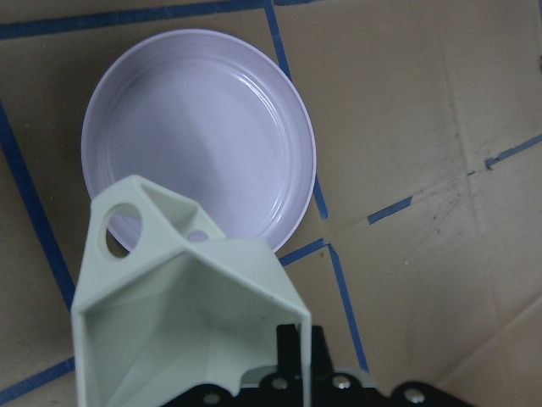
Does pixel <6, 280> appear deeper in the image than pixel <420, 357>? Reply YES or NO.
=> NO
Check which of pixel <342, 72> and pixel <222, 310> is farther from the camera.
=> pixel <342, 72>
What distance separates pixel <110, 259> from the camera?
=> 162 mm
